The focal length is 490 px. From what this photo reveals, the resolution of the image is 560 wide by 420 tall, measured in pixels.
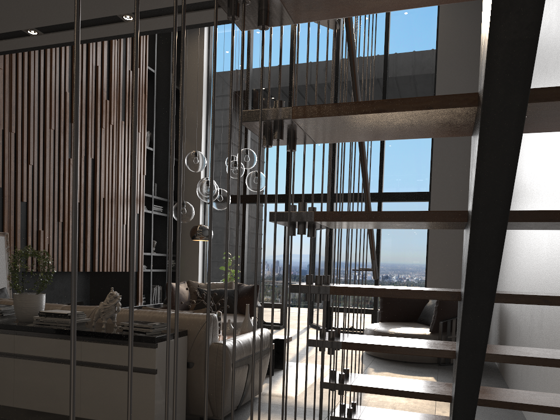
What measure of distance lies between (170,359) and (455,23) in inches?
298

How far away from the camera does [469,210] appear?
46.4 inches

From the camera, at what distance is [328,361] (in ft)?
19.4

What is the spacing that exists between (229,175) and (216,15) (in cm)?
32

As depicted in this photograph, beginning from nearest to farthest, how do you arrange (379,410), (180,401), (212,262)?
(379,410) < (180,401) < (212,262)

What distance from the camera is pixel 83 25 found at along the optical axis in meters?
3.33

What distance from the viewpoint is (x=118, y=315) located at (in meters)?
3.58

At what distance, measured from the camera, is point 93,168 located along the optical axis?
7.19 m

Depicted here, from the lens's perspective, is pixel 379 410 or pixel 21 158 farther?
pixel 21 158

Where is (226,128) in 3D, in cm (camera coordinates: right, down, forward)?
(-105, -157, 992)

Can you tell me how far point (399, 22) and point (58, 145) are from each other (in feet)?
19.8

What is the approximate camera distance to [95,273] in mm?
7653

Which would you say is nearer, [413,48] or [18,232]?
[18,232]

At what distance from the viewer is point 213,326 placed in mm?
3410

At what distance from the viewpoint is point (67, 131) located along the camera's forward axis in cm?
670

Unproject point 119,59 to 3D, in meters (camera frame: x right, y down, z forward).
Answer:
(-2.43, -2.25, 7.88)

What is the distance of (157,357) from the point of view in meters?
2.98

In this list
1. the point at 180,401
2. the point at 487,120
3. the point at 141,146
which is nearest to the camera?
the point at 487,120

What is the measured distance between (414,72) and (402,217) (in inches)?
320

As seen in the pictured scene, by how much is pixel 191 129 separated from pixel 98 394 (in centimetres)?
734

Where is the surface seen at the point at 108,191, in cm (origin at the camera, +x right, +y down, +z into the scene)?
(-257, -26, 745)

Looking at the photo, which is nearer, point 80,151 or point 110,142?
point 80,151

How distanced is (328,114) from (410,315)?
6.35m
